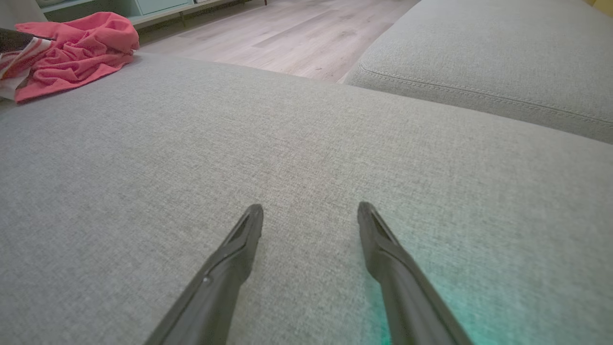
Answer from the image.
Find the depth of the surface at (505, 153). I need it in mm. Format: JSON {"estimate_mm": 149}
camera-to-surface at (301, 143) minus camera-to-surface at (259, 267) in mm? Format: JSON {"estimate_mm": 59}
Give the depth of the surface at (270, 97) relative to the camera. I need it in mm. Format: JSON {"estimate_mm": 212}
If I'm looking through this camera, how far away is the surface at (171, 99) in mm? Format: JSON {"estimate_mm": 215}
Depth of the surface at (433, 45) from the viewer in mm? Format: JSON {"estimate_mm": 373}
